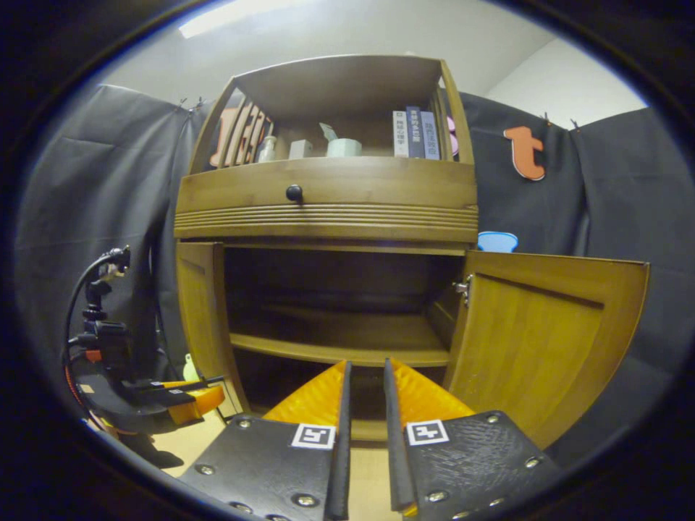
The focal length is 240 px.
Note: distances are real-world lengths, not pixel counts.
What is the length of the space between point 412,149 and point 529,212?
1.586ft

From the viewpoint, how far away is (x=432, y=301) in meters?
0.567

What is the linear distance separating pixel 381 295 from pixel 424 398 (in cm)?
62.6

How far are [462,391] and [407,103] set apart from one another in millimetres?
902

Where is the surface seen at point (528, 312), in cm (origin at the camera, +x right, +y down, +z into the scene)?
(16.2, 5.3, 16.0)

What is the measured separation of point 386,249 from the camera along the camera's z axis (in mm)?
331

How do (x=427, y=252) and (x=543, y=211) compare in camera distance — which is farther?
(x=543, y=211)

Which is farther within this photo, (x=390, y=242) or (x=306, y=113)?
(x=306, y=113)

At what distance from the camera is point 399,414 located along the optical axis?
0.074m

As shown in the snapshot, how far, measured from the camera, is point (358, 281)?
2.350 feet

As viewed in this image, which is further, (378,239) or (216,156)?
(216,156)

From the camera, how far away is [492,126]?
26.18 inches

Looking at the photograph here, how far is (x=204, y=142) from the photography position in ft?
1.349

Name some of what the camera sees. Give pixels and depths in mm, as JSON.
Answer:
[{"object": "dark knob", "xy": [294, 192], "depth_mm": 322}]

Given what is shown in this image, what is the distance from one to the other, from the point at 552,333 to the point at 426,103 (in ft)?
2.722

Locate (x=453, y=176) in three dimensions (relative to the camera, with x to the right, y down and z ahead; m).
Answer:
(0.158, -0.145, 0.307)

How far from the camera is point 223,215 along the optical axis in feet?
1.160

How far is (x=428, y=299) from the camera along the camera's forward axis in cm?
62.1
